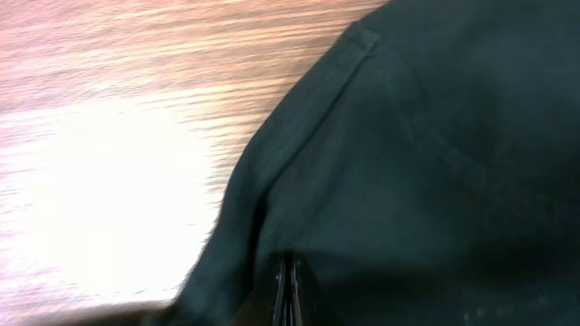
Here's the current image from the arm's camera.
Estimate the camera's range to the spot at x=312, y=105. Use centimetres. approximately 9.9cm
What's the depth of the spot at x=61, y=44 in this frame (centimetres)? approximately 11.5cm
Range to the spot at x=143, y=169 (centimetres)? approximately 10.8cm
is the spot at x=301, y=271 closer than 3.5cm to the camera no
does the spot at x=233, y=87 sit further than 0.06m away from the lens yes
